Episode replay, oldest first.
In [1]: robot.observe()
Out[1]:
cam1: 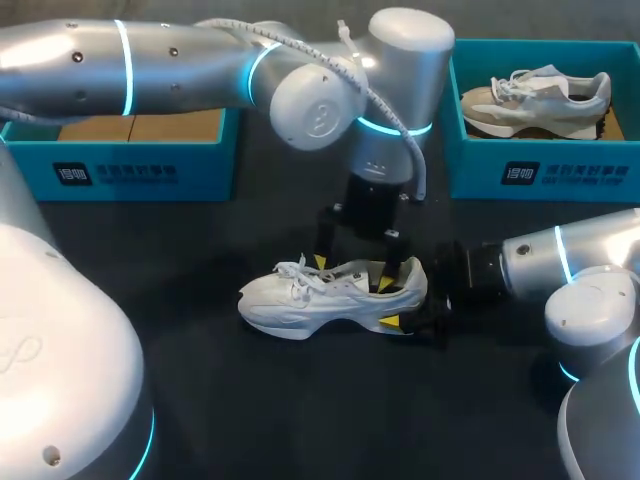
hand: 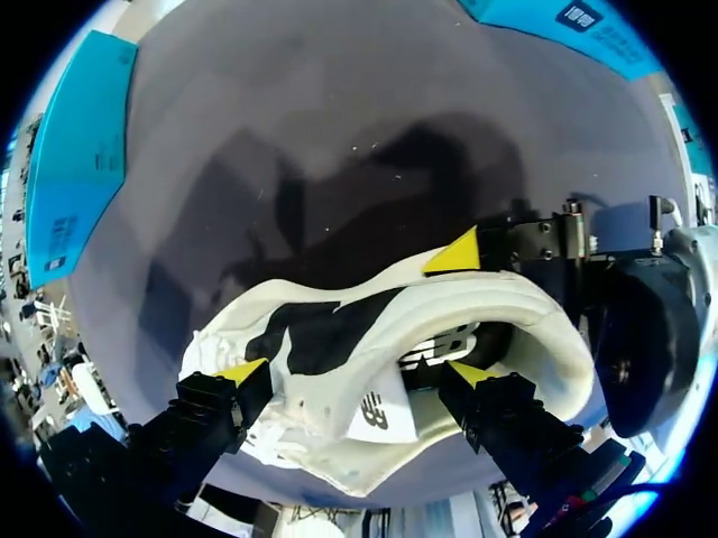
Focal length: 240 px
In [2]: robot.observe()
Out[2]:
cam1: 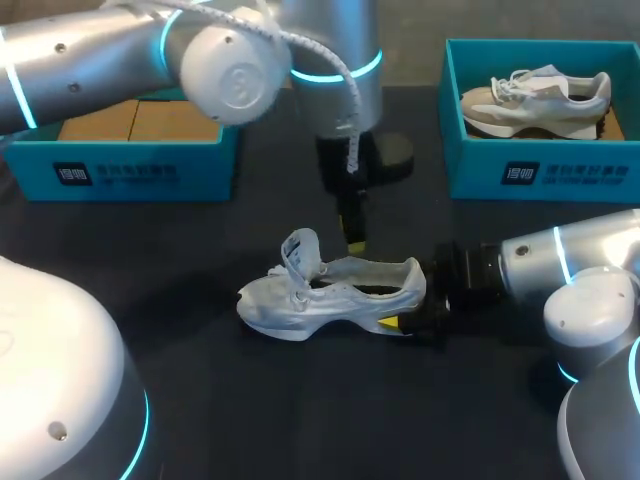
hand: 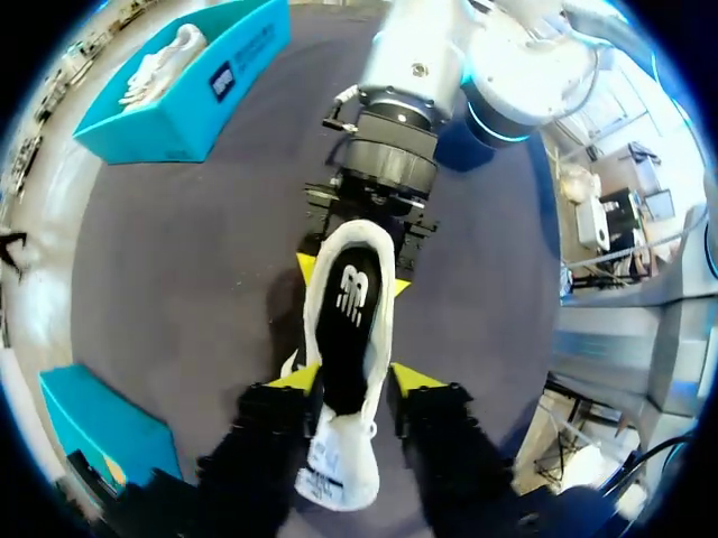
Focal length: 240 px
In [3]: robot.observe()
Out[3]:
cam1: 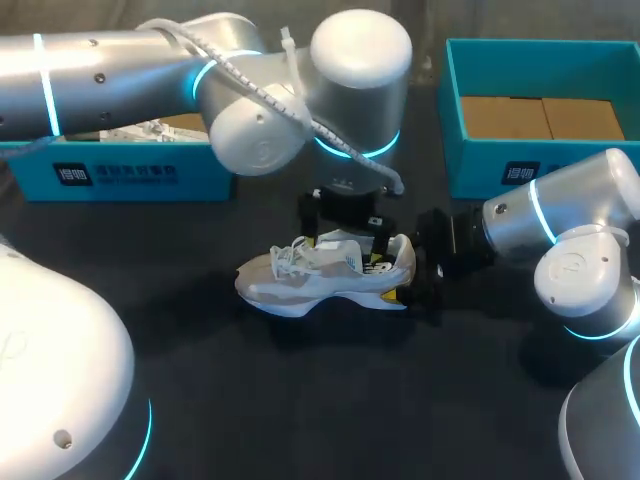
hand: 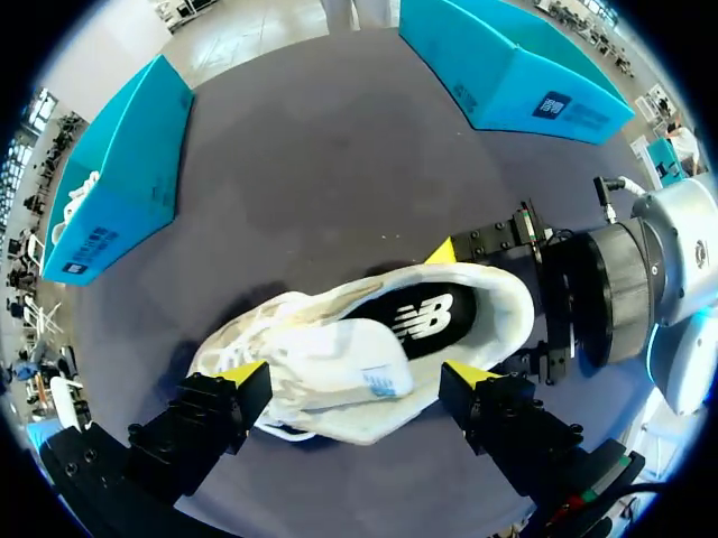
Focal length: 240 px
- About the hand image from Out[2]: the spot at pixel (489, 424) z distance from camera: 0.293 m.
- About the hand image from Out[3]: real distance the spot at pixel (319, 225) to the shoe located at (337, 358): 0.145 m.
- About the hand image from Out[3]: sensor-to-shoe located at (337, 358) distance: 0.122 m.
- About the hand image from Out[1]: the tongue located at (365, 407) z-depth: 0.092 m.
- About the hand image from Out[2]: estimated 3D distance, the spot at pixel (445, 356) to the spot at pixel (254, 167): 0.366 m.
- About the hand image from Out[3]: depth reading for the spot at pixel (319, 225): 0.230 m.
